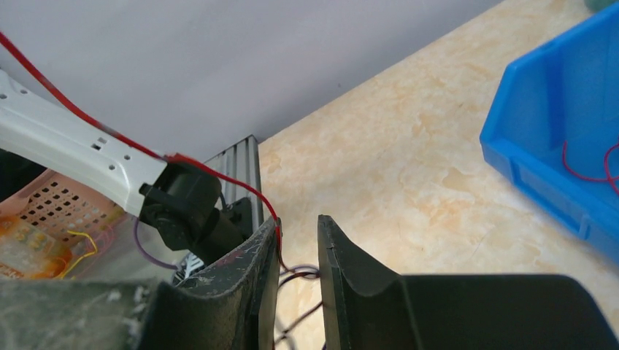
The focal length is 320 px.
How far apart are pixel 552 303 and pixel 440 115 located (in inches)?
17.16

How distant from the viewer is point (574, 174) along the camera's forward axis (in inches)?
11.01

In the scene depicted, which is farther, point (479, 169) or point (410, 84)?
point (410, 84)

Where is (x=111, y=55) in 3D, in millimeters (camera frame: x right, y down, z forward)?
(-350, -214, 551)

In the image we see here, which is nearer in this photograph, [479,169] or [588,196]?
[588,196]

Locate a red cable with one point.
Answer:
[241,186]

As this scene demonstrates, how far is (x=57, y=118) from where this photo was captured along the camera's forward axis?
12.62 inches

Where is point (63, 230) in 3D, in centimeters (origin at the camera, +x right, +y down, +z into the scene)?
(-53.9, 11.7, 68.1)

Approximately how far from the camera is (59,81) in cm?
55.8

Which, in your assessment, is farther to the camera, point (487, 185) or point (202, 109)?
point (202, 109)

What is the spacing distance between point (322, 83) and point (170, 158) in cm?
37.7

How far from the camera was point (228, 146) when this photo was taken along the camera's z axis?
0.69 metres

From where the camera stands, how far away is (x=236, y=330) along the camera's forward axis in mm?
61

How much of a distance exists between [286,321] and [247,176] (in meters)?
0.30

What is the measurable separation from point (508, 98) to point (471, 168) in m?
0.10

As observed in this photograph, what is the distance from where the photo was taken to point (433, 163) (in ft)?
1.23

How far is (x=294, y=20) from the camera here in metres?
0.57

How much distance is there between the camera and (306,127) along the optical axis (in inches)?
23.31
